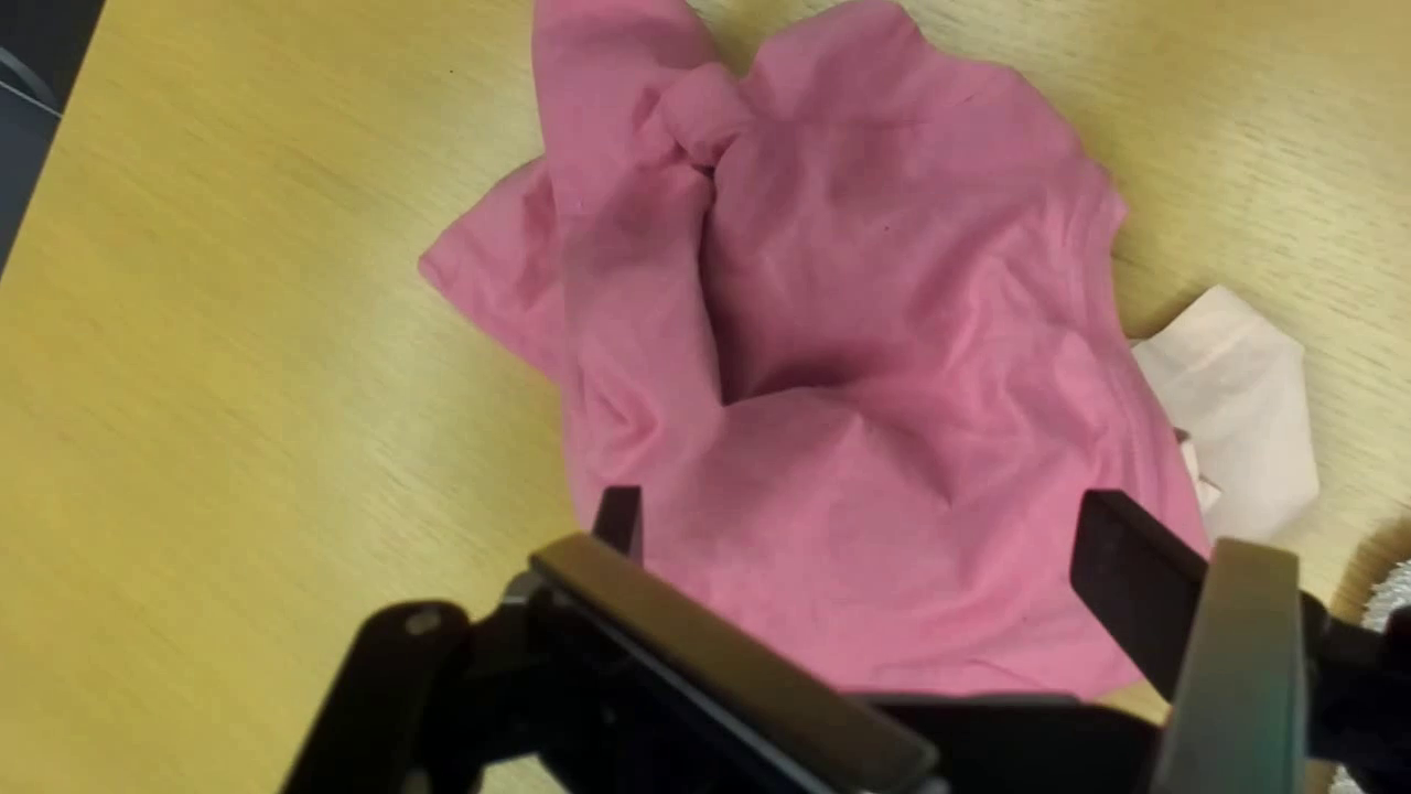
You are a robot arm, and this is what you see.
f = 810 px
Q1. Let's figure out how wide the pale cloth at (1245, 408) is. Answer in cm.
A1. 4.5

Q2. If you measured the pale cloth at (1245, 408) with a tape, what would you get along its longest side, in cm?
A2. 8.4

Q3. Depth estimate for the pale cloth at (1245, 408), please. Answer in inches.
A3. 10.8

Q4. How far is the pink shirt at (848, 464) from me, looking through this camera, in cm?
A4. 25.9

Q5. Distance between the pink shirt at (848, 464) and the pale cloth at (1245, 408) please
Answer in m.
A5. 0.140

